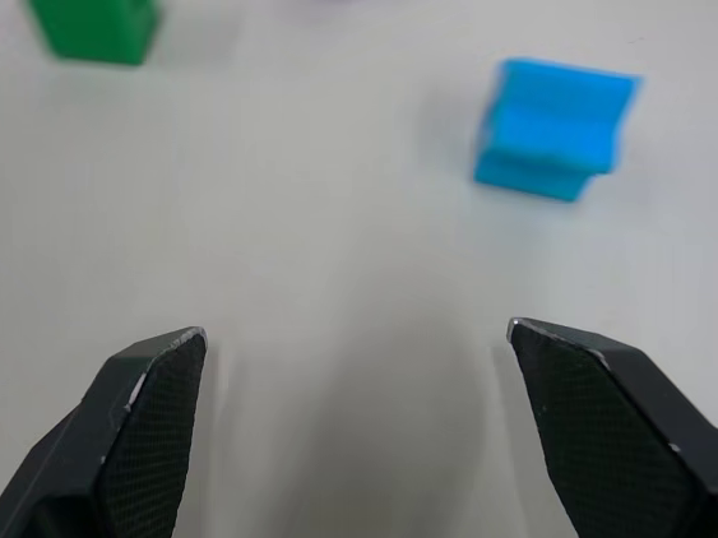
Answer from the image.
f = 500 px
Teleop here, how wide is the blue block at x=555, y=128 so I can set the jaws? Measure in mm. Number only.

31

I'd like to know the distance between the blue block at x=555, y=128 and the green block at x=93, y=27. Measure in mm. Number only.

130

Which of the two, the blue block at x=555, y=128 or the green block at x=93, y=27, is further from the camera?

green block

